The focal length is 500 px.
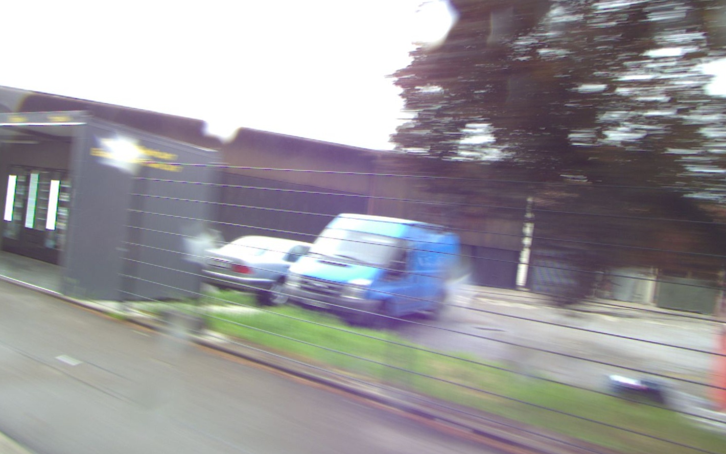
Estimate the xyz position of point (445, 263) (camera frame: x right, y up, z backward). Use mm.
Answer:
(2020, -858, -12377)

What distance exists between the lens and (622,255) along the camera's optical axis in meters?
4.14

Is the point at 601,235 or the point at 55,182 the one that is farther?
the point at 55,182

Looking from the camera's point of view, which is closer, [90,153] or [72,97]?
[90,153]

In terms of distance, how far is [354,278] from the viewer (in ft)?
30.8

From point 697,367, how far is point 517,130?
32.8ft

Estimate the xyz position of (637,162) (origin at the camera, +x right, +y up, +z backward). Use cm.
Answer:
(230, 52, -427)

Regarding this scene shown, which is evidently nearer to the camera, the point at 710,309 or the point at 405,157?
the point at 405,157

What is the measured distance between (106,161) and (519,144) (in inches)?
227

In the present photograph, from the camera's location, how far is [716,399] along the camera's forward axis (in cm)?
817

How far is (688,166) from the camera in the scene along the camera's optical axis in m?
4.74

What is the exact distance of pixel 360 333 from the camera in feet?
26.7

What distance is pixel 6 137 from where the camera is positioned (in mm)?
10914

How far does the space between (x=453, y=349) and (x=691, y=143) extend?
525cm

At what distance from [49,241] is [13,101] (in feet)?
45.7

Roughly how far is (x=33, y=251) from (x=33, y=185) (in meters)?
1.36

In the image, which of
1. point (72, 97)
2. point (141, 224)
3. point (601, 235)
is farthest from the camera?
point (72, 97)

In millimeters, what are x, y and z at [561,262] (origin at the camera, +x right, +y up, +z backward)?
(2038, -348, -5179)

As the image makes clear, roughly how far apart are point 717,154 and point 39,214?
1351 centimetres

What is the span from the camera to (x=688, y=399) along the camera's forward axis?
25.8 ft

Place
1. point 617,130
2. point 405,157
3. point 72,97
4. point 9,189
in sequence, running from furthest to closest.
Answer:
point 72,97 > point 9,189 > point 405,157 > point 617,130

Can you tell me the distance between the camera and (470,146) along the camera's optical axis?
241 inches

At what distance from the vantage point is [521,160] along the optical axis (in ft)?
15.8
